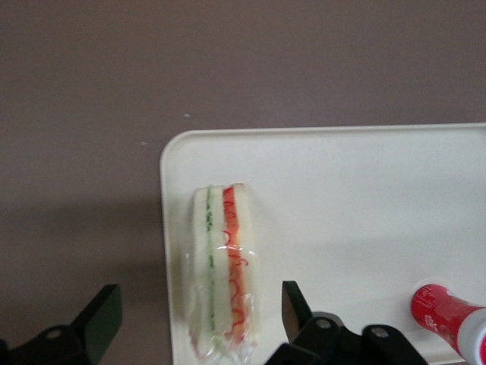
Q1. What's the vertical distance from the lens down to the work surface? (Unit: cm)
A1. 29.0 centimetres

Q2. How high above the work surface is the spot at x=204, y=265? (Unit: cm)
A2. 6.0 centimetres

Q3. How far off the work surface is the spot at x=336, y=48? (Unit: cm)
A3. 0.0 centimetres

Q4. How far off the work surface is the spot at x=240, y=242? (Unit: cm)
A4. 5.0 centimetres

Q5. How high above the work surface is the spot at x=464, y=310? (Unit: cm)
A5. 5.5 centimetres

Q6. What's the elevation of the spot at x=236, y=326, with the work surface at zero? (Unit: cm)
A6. 8.0 centimetres

